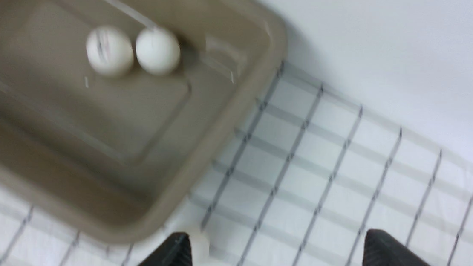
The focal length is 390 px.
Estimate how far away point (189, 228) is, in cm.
35.5
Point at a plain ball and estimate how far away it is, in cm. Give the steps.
Pixel: (157, 42)
Edges: (157, 27), (157, 75)
Span in pixels = 75 - 27 = 48 px
Actual span ~ 4.4 cm
Distance = focal length * actual span / span in pixels = 390 * 4.4 / 48 = 35.8 cm
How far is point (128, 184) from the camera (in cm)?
35.3
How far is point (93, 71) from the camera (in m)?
0.368
